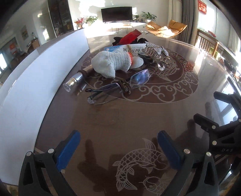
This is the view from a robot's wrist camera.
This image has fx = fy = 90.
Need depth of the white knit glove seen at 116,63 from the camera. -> 17.2 cm.
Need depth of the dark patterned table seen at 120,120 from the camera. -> 13.9 cm.
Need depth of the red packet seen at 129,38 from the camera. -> 20.4 cm.
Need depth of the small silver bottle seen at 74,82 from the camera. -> 17.1 cm.
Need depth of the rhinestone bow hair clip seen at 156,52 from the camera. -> 17.9 cm.
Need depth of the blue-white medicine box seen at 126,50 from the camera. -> 20.8 cm.
